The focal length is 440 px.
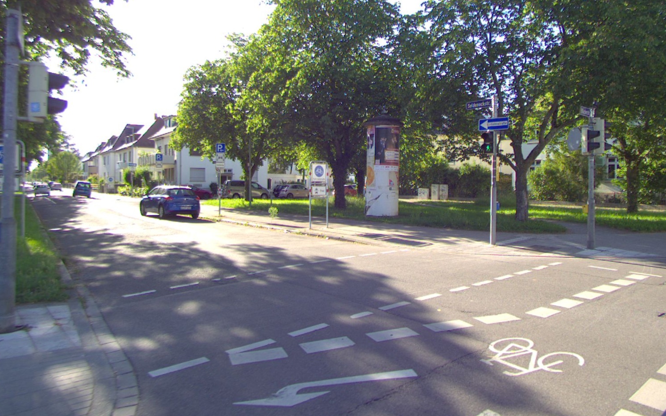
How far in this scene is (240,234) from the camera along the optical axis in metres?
12.8

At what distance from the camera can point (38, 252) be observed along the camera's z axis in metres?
7.69

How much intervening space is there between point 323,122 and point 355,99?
184 centimetres

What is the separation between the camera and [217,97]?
90.6 feet

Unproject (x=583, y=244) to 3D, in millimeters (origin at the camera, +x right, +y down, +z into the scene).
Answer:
(6175, 859, 10974)

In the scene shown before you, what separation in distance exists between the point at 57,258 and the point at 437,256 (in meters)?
7.38

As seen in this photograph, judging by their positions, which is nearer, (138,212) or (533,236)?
(533,236)

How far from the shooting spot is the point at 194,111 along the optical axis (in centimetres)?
3206

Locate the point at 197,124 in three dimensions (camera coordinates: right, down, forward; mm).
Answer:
(-8421, -5008, 27066)

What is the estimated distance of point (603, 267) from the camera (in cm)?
814

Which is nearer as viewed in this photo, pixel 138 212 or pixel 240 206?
pixel 138 212

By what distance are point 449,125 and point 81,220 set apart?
16.9 m

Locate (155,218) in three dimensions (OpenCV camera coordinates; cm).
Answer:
(-742, 42, 1850)

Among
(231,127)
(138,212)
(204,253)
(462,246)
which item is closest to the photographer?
(204,253)

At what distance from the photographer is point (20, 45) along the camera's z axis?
462cm

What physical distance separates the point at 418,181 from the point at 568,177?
1463 centimetres

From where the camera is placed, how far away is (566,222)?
630 inches

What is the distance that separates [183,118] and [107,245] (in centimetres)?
1921

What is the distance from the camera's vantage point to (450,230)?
44.2 ft

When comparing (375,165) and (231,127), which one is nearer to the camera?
(375,165)

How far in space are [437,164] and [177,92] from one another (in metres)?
24.2

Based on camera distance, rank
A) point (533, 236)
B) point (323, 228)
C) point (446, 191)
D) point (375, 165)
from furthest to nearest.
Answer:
point (446, 191), point (375, 165), point (323, 228), point (533, 236)

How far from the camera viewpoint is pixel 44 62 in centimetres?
473
